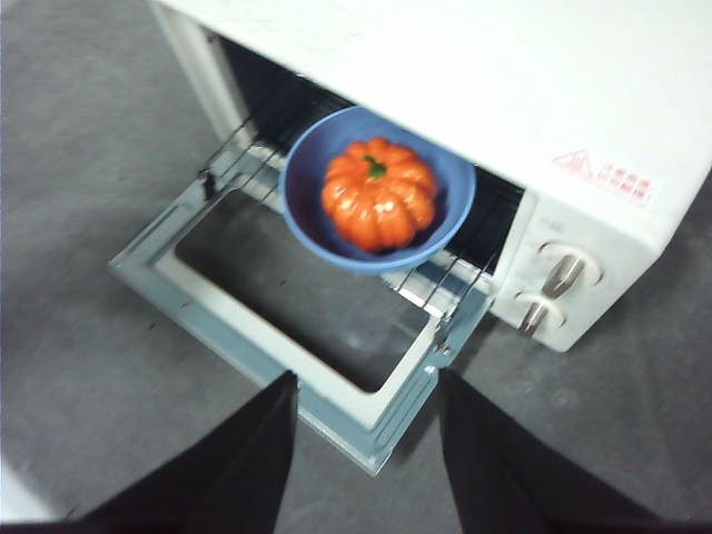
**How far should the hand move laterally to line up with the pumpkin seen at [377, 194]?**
It's 0.8 cm right.

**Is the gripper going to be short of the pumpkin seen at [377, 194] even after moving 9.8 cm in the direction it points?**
yes

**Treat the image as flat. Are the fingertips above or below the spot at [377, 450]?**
The fingertips appear above the spot at [377, 450] in the image.

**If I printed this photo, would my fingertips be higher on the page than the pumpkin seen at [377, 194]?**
No.

